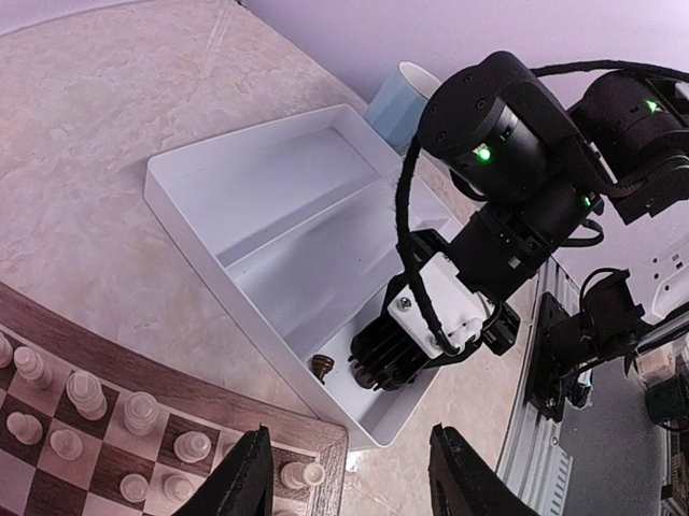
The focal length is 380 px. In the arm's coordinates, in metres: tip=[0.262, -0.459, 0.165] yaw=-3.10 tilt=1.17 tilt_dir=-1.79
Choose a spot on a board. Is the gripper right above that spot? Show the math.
Board: pixel (75, 483)
Spot straight below the gripper: (224, 472)
Error right in the picture ≈ -0.087 m
Error up in the picture ≈ -0.023 m
Picture right, in the arm's axes = (cos(yaw), sin(yaw)) = (cos(-3.10), sin(-3.10)) = (-0.999, -0.042)
Picture up, in the arm's axes = (-sin(yaw), cos(yaw)) = (0.042, -0.999)
Move = error right × picture right + error up × picture up = -0.087 × (-0.999, -0.042) + (-0.023) × (0.042, -0.999) = (0.086, 0.027) m
Target = tip + move = (0.262, -0.459) + (0.086, 0.027) = (0.348, -0.432) m
Distance to move = √(0.086² + 0.027²) = 0.090 m
Lined up (within 0.02 m)? 0.090 ≥ 0.02, so no
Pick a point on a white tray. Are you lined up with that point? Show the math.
White tray: pixel (276, 209)
Spot straight below the gripper: (224, 472)
Error right in the picture ≈ 0.015 m
Error up in the picture ≈ 0.223 m
Picture right, in the arm's axes = (cos(yaw), sin(yaw)) = (cos(-3.10), sin(-3.10)) = (-0.999, -0.042)
Picture up, in the arm's axes = (-sin(yaw), cos(yaw)) = (0.042, -0.999)
Move = error right × picture right + error up × picture up = 0.015 × (-0.999, -0.042) + 0.223 × (0.042, -0.999) = (-0.006, -0.223) m
Target = tip + move = (0.262, -0.459) + (-0.006, -0.223) = (0.256, -0.682) m
Distance to move = √((-0.006)² + (-0.223)²) = 0.223 m
Lined up (within 0.02 m)? 0.223 ≥ 0.02, so no
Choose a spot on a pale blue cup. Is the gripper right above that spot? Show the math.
Pale blue cup: pixel (393, 113)
Spot straight below the gripper: (224, 472)
Error right in the picture ≈ 0.111 m
Error up in the picture ≈ 0.358 m
Picture right, in the arm's axes = (cos(yaw), sin(yaw)) = (cos(-3.10), sin(-3.10)) = (-0.999, -0.042)
Picture up, in the arm's axes = (-sin(yaw), cos(yaw)) = (0.042, -0.999)
Move = error right × picture right + error up × picture up = 0.111 × (-0.999, -0.042) + 0.358 × (0.042, -0.999) = (-0.096, -0.362) m
Target = tip + move = (0.262, -0.459) + (-0.096, -0.362) = (0.166, -0.821) m
Distance to move = √((-0.096)² + (-0.362)²) = 0.375 m
Lined up (within 0.02 m)? 0.375 ≥ 0.02, so no
